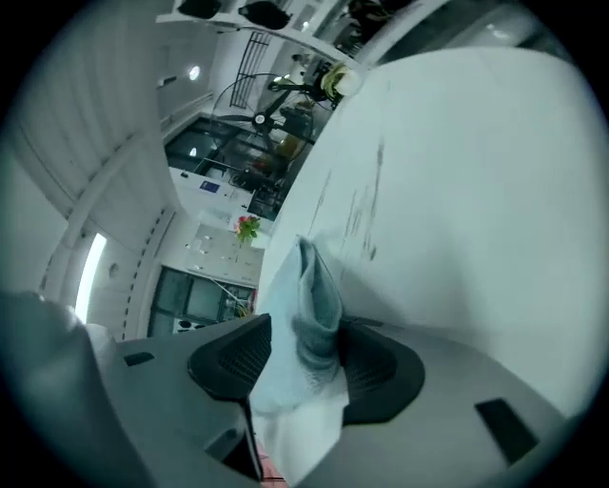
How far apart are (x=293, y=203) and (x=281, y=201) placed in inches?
135.60

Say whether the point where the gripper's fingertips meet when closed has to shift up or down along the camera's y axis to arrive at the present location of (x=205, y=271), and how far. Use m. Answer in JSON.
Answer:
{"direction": "down", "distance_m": 0.371}

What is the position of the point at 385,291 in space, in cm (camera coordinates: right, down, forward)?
(5.2, 2.9, 8.4)

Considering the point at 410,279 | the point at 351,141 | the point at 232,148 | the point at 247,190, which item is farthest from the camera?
the point at 232,148

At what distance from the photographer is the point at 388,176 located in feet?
0.345

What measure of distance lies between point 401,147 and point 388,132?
3.4 centimetres

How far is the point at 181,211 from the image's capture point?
2.631 metres

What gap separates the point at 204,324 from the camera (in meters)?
2.422

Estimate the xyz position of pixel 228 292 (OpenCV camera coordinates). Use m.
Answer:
(-1.625, 0.956, 2.768)

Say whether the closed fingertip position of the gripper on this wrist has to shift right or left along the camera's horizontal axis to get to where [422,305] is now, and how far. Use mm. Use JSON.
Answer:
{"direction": "right", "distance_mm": 69}

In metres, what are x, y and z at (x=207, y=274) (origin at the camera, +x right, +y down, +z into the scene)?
(-1.718, 0.476, 2.230)

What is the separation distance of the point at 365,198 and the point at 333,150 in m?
0.169

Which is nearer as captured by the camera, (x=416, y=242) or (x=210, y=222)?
(x=416, y=242)

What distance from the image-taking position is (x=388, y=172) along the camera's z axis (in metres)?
0.106

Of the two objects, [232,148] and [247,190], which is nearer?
[247,190]

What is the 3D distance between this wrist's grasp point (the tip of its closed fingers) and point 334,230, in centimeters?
9.9

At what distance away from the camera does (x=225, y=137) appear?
13.786 ft

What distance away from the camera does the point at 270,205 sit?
3.724 meters

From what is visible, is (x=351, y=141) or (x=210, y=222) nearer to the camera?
(x=351, y=141)

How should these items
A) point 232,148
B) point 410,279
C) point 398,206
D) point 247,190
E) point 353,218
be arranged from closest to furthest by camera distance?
point 410,279
point 398,206
point 353,218
point 247,190
point 232,148

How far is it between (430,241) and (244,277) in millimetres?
2768

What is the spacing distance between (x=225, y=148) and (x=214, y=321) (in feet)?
17.481

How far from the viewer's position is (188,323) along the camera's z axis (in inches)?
89.80

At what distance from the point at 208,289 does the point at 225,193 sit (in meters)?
2.328

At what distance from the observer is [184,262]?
2.427 m

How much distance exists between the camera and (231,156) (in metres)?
4.071

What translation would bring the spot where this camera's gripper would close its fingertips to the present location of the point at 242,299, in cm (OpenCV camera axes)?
(-136.7, 109.2, 276.8)
